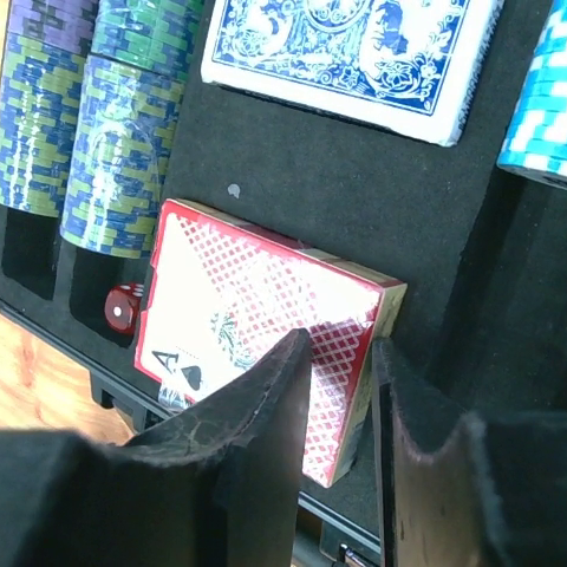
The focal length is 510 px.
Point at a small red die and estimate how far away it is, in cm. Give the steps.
Position in the image: (123, 300)
Endpoints: (118, 331), (126, 283)
Span in the image = √((126 - 118)² + (331 - 283)²) = 49 px
Physical span ≈ 2.0 cm
Distance from the camera = focal length × physical span / span in the image = 510 × 2.0 / 49 = 20.8 cm
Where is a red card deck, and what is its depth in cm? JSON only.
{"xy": [248, 286], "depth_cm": 16.1}
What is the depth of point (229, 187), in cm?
17.3
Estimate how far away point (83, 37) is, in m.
0.194
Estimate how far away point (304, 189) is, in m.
0.161
